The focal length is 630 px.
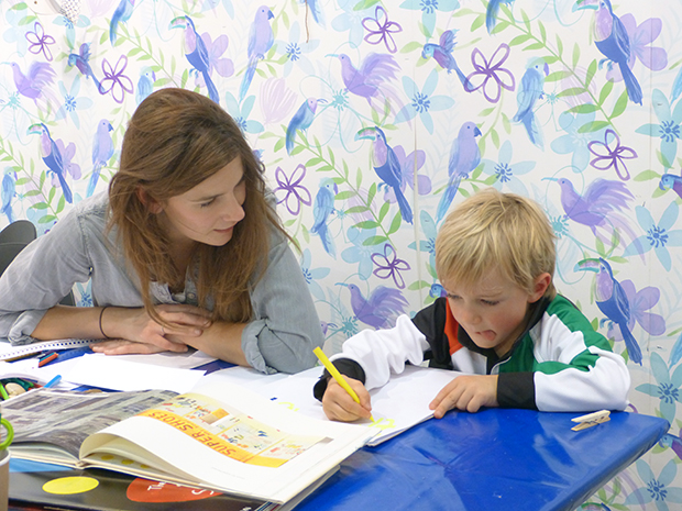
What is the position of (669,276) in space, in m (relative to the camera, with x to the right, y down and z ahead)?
(0.81, 0.05, 1.55)

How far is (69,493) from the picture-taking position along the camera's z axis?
66cm

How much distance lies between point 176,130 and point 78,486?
2.34 ft

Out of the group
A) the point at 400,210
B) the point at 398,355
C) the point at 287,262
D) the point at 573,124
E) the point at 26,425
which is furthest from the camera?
the point at 400,210

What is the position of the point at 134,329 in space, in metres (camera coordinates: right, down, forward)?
(-0.45, 0.16, 1.37)

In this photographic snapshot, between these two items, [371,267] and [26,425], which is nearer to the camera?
[26,425]

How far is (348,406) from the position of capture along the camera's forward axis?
2.86 ft

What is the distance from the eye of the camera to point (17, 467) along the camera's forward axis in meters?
0.74

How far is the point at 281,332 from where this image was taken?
4.17 ft

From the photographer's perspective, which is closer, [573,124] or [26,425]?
[26,425]

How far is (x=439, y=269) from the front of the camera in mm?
1084

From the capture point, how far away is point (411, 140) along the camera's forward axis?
1.87 m

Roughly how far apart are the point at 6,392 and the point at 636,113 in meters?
1.47

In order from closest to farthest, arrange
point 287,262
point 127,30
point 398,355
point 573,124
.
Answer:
1. point 398,355
2. point 287,262
3. point 573,124
4. point 127,30

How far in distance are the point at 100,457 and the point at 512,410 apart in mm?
552

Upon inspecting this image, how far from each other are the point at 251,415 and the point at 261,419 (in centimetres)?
1

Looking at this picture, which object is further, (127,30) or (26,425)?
(127,30)

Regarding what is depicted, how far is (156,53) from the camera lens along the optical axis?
224 cm

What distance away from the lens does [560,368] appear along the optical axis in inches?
36.9

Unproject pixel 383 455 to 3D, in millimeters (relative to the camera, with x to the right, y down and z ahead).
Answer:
(52, 244, 766)

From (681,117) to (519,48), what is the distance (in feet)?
1.42

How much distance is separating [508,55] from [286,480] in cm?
137

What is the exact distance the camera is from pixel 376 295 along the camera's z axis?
200cm
